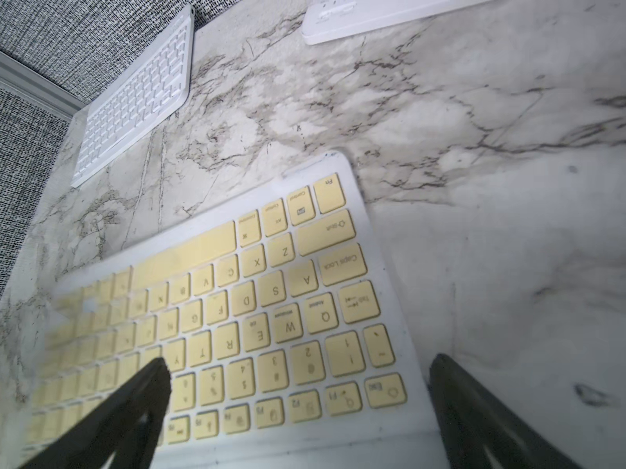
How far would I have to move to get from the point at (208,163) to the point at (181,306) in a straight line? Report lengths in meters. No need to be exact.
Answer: 0.10m
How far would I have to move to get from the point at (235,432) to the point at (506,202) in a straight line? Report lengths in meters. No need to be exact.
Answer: 0.15m
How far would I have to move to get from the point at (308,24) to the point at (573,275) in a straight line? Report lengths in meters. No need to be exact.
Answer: 0.19m
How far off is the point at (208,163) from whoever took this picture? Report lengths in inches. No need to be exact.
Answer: 8in
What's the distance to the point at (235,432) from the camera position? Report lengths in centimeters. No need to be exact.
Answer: 13cm
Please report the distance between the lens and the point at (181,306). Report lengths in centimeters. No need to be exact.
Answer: 17cm
